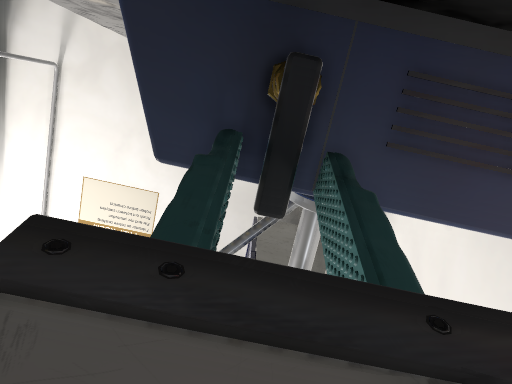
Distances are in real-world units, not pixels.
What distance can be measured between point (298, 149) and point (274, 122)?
1.7 cm

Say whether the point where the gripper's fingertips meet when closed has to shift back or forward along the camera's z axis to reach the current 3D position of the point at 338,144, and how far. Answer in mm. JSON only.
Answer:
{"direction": "forward", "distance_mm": 35}

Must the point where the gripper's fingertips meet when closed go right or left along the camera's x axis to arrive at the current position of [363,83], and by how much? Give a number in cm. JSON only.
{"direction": "right", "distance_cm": 4.8}

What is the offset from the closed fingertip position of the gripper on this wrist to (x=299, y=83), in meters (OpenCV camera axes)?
(0.008, -0.034, -0.017)

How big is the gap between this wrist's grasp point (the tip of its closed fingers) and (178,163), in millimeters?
70

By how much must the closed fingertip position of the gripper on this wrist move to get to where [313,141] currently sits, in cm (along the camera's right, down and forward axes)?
(2.2, -1.6, 3.5)

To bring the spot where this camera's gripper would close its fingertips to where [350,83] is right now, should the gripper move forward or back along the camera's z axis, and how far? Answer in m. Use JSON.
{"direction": "forward", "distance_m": 0.027}

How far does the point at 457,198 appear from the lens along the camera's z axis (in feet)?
0.739

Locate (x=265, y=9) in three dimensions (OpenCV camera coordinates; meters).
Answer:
(0.005, -0.098, 0.204)

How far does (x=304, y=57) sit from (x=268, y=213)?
0.238 feet

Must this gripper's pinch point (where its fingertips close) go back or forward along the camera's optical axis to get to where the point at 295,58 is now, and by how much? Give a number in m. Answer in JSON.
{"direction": "back", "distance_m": 0.019}

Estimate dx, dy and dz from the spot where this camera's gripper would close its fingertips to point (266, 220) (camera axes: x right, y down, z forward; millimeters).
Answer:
(3, 52, 329)

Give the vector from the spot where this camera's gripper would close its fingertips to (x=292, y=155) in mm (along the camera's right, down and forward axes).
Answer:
(5, -3, -9)

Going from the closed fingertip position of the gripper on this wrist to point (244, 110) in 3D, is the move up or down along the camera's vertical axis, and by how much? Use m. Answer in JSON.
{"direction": "up", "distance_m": 0.033}

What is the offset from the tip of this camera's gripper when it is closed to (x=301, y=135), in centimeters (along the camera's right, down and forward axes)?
(0.9, -1.2, -1.1)

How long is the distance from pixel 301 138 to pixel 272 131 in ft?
0.045

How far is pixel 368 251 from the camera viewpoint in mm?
109

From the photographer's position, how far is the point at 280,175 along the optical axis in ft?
0.583

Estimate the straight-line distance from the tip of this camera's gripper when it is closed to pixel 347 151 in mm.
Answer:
56

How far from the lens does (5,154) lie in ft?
6.747
